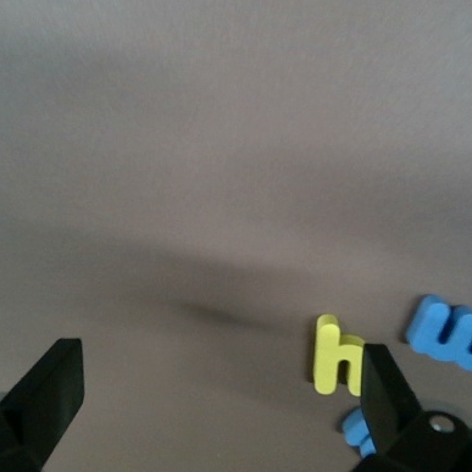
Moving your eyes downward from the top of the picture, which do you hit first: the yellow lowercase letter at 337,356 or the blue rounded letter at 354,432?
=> the yellow lowercase letter
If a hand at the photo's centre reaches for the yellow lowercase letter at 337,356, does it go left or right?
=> right
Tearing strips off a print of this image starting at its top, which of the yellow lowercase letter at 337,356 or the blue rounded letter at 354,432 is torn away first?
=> the yellow lowercase letter
